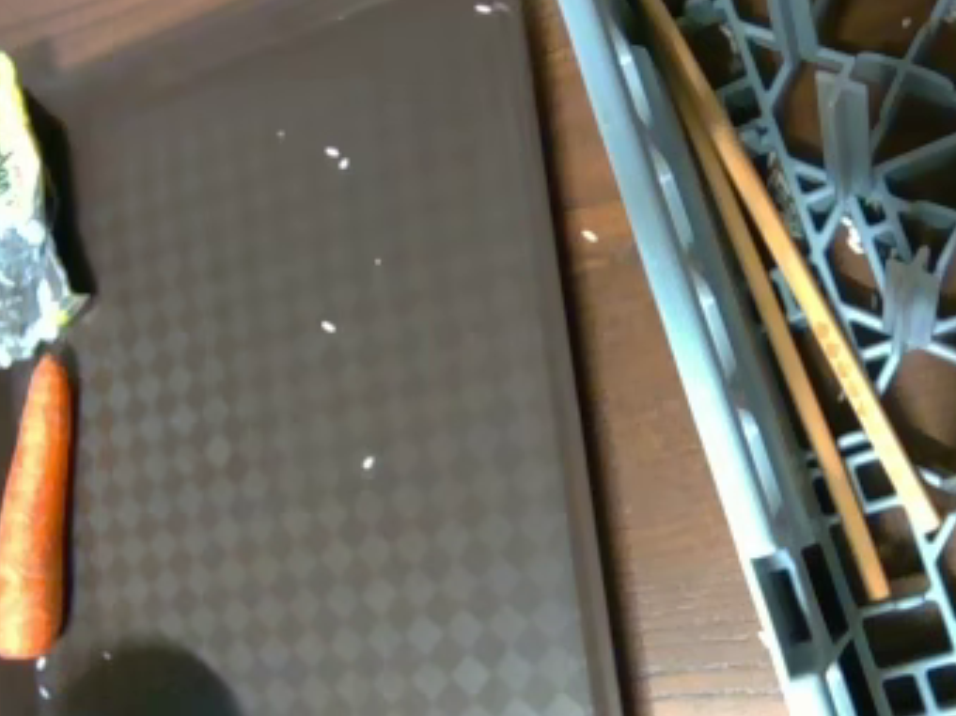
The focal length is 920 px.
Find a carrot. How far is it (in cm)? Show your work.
Location: (35, 503)
Edges: (23, 659), (37, 366)
Apparent size = √((37 − 23)² + (659 − 366)²) = 293 px
Physical size ≈ 13.2 cm
Distance from the camera = focal length × physical size ÷ apparent size = 920 × 13.2 ÷ 293 = 41.4 cm
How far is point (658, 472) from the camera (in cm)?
33.0
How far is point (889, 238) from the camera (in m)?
0.295
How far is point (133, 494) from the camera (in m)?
0.410
